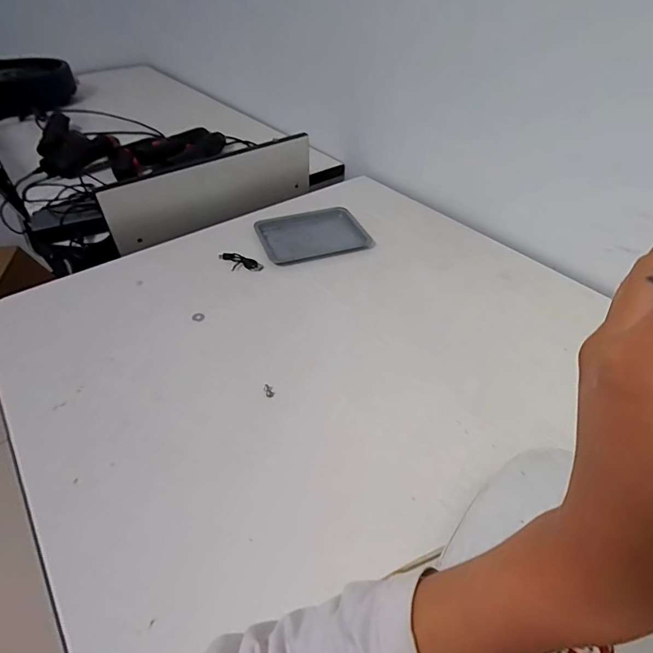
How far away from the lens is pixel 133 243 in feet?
2.23

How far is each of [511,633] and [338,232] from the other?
0.60 m

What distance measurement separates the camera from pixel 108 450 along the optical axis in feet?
1.28

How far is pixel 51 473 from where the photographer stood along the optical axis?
1.202ft

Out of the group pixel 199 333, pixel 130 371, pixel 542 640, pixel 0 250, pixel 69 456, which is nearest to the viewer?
pixel 542 640

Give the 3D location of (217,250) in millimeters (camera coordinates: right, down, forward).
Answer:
(-166, -116, 636)

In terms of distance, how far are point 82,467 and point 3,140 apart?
903 mm

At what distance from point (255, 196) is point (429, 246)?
349 millimetres

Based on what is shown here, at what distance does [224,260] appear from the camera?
0.62 m

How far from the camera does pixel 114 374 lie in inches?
18.46

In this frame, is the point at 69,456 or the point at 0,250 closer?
the point at 69,456

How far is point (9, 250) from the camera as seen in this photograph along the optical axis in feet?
4.07

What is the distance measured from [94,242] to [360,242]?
0.42 metres

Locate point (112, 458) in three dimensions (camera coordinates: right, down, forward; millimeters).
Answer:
(-202, 125, 394)

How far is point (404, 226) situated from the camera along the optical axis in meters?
0.70

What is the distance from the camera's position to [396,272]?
0.60 meters

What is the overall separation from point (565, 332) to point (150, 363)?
1.541ft

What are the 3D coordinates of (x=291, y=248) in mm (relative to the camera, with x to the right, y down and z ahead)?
(-55, -122, 655)

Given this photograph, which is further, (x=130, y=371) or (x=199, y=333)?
(x=199, y=333)

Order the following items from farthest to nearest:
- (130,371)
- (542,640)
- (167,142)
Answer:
1. (167,142)
2. (130,371)
3. (542,640)

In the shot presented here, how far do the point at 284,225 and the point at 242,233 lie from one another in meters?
0.08

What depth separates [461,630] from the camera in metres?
0.16

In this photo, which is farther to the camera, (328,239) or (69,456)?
(328,239)
